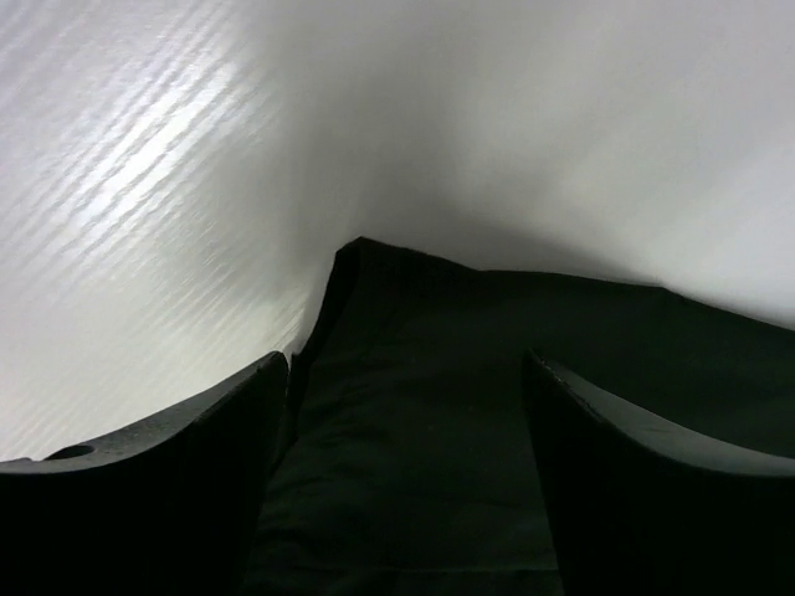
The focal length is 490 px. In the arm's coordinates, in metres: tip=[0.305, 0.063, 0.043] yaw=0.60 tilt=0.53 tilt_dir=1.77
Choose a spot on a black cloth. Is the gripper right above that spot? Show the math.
Black cloth: pixel (404, 491)
Where the gripper would land: (379, 316)
Gap right in the picture ≈ 0.009 m
Gap up in the picture ≈ -0.084 m
Picture right, in the arm's axes = (cos(yaw), sin(yaw)) = (cos(0.60), sin(0.60)) = (0.825, 0.565)
Picture up, in the arm's axes = (-sin(yaw), cos(yaw)) = (-0.565, 0.825)
Move = gap right × picture right + gap up × picture up = 0.009 × (0.825, 0.565) + (-0.084) × (-0.565, 0.825) = (0.055, -0.064) m
New position = tip + move = (0.305, 0.063) + (0.055, -0.064) = (0.360, -0.001) m
Distance to move = √(0.055² + (-0.064)²) = 0.084 m
Lined up (within 0.02 m)? 0.084 ≥ 0.02, so no
